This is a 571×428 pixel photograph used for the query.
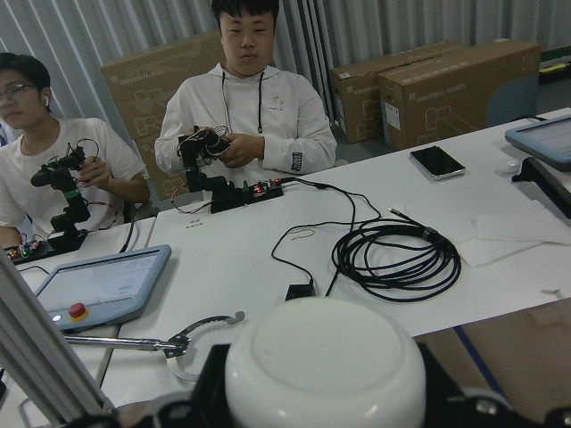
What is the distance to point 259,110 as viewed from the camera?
1.357 meters

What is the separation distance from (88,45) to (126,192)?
2.033 metres

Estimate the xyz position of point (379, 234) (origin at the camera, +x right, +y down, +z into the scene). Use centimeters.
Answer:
(18.8, 4.3, 84.7)

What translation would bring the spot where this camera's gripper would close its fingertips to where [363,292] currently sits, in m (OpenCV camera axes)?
(0.123, 0.080, 0.573)

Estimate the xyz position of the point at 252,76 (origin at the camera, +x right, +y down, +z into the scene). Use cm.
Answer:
(-11.6, -45.4, 136.7)

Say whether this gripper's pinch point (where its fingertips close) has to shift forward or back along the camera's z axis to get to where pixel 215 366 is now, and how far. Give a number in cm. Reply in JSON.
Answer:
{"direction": "back", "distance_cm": 2.4}

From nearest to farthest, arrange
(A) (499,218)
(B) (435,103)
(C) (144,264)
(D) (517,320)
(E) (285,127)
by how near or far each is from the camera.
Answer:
(D) (517,320), (A) (499,218), (C) (144,264), (E) (285,127), (B) (435,103)

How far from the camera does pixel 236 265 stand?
0.883m

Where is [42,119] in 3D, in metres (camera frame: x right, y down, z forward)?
(-0.773, -0.300, 1.306)

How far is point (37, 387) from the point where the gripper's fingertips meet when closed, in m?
0.447

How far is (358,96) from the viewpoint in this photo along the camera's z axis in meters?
2.957

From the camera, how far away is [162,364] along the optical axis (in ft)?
2.262

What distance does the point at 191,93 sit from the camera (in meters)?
1.397

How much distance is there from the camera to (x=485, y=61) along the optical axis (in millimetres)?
2511

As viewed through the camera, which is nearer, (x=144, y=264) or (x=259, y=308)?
(x=259, y=308)

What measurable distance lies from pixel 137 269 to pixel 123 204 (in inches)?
26.35

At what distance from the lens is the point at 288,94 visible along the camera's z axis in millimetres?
1388

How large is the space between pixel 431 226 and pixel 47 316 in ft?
2.254

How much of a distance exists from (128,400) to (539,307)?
1.992 feet

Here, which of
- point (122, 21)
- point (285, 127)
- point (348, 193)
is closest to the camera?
point (348, 193)

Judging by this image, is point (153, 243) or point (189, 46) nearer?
point (153, 243)

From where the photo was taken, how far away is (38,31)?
2.838 metres

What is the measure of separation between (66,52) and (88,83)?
24.3cm

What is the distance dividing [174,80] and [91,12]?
801 millimetres

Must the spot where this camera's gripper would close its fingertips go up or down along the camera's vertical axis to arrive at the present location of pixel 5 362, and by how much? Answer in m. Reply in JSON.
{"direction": "down", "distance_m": 0.102}

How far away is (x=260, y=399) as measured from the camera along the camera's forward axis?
0.348ft
